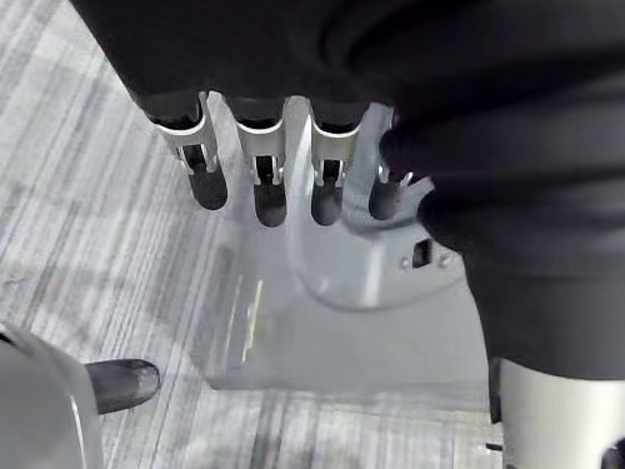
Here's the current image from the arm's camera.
<question>Estimate how far the spot at pixel (138, 452) lies from the spot at pixel (96, 308) in the physical scene. Reply in plain English.</question>
<answer>A straight line from the spot at pixel (96, 308) to the spot at pixel (138, 452) would be 19.7cm long.</answer>
<question>Estimate how far the spot at pixel (135, 364) lies from the spot at pixel (43, 438) in the physical scene. Reply in plain English.</question>
<answer>A straight line from the spot at pixel (43, 438) to the spot at pixel (135, 364) would be 33.9cm long.</answer>
<question>Estimate how far the spot at pixel (295, 35) lies from the spot at pixel (194, 161) in the physical scene. Reply in plain English.</question>
<answer>A straight line from the spot at pixel (194, 161) to the spot at pixel (295, 35) would be 9.6cm long.</answer>
<question>Camera distance of the spot at pixel (5, 317)? Reply in plain English.</question>
<answer>From where the picture was taken, the spot at pixel (5, 317) is about 48.7cm away.</answer>
